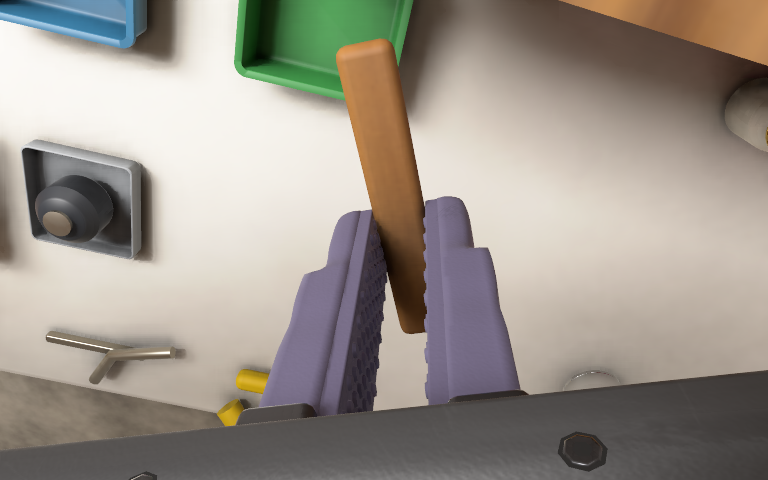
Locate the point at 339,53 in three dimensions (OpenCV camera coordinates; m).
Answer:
(-0.010, -0.043, 0.125)

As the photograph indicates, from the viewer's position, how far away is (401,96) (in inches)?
5.08

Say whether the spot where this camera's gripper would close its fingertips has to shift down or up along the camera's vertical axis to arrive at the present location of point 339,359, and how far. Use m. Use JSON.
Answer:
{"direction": "down", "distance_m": 0.023}

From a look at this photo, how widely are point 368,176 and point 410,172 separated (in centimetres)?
1.1

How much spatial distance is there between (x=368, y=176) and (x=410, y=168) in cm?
1.1

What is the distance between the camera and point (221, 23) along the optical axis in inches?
15.57

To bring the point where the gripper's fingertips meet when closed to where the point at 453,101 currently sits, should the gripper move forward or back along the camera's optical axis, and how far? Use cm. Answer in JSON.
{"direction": "forward", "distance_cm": 26.1}

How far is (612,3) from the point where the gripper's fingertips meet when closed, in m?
0.119

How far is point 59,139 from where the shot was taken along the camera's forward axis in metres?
0.448

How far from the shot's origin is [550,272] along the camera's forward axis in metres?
0.484

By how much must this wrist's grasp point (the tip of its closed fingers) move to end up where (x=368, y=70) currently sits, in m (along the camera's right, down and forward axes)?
(-0.010, -0.038, -0.027)

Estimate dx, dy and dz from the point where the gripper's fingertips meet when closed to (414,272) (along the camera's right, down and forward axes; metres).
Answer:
(0.002, 0.010, -0.001)

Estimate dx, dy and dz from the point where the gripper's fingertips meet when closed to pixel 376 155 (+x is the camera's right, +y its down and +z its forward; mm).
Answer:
(-8, -20, -17)

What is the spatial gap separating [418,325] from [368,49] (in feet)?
0.260

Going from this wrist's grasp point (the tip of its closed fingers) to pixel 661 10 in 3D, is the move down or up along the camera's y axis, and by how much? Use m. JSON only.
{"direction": "up", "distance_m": 0.080}

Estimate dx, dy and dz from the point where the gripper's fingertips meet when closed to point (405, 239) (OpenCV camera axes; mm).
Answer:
(0, 1, -6)

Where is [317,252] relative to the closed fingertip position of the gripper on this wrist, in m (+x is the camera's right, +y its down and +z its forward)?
(-0.066, 0.013, 0.335)

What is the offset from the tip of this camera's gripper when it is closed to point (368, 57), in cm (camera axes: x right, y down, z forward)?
(-1.0, -4.0, -2.9)

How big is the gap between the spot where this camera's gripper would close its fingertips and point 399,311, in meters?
0.023

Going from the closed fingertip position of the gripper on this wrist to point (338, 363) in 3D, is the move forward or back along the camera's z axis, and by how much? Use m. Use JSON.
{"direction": "back", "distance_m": 0.057}
